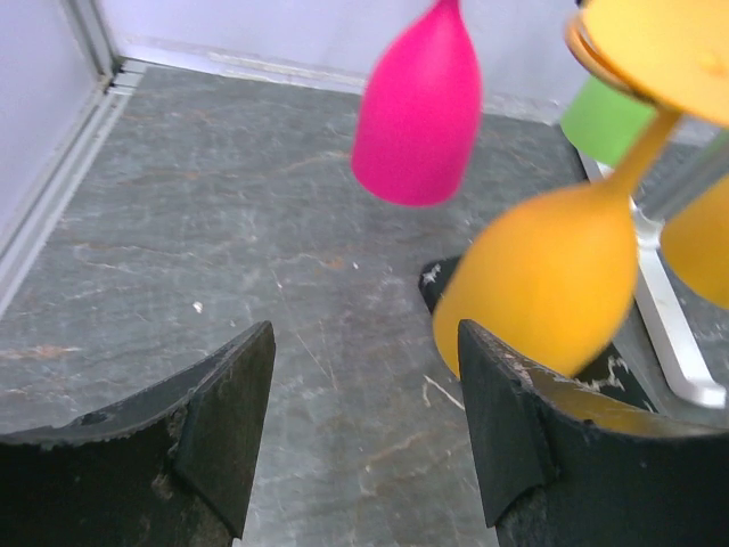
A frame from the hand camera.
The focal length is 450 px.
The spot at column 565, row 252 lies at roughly 17cm from the camera.
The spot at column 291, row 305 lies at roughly 39cm from the camera.
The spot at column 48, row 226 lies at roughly 41cm from the camera.
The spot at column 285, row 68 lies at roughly 56cm from the camera.
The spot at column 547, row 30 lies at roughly 49cm from the camera.
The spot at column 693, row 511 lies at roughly 5cm from the camera.
